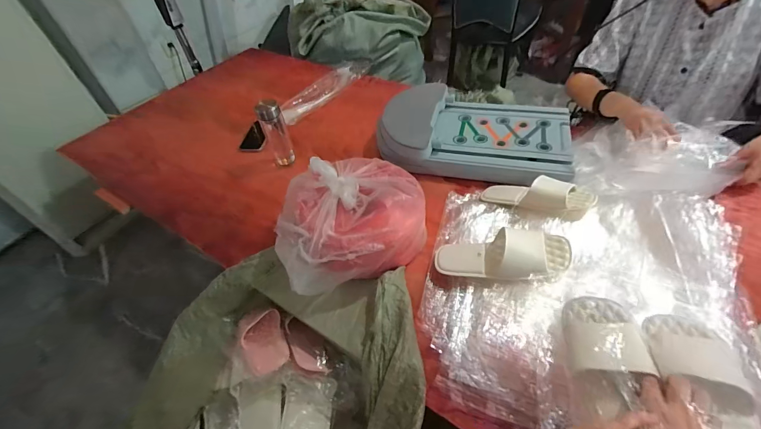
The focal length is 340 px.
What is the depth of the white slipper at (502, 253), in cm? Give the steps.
Opposite edges: (435, 253), (572, 254)
Physical span parallel to the image plane: about 27.3 cm
Apparent span = sqrt((572 - 435)^2 + (254 - 253)^2) = 137 px
Depth = focal length * physical span / apparent span = 340 * 27.3 / 137 = 67.8 cm
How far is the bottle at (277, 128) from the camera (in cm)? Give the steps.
Opposite edges: (263, 99), (289, 165)
Physical span parallel to the image plane: about 20.1 cm
Apparent span = sqrt((289 - 263)^2 + (165 - 99)^2) = 71 px
Depth = focal length * physical span / apparent span = 340 * 20.1 / 71 = 96.3 cm
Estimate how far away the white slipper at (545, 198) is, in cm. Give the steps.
Opposite edges: (487, 188), (588, 210)
Physical span parallel to the image plane: about 23.6 cm
Apparent span = sqrt((588 - 487)^2 + (210 - 188)^2) = 103 px
Depth = focal length * physical span / apparent span = 340 * 23.6 / 103 = 77.9 cm
